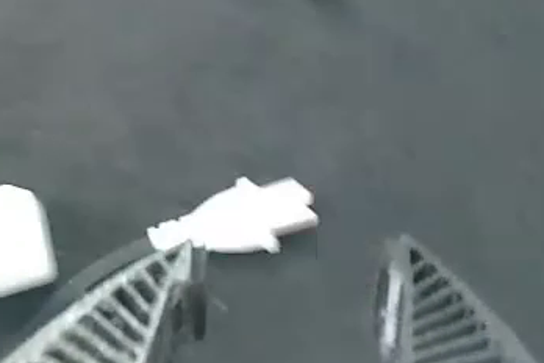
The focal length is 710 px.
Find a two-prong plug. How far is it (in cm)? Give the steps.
Pixel: (233, 215)
Opposite edges: (232, 186), (232, 252)
Span in the image = 252 − 186 = 66 px
Physical span ≈ 2.3 cm
Depth = focal length × physical span / span in the image = 710 × 2.3 / 66 = 24.7 cm
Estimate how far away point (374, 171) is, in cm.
25.3
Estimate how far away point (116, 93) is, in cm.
25.7
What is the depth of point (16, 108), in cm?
25.3
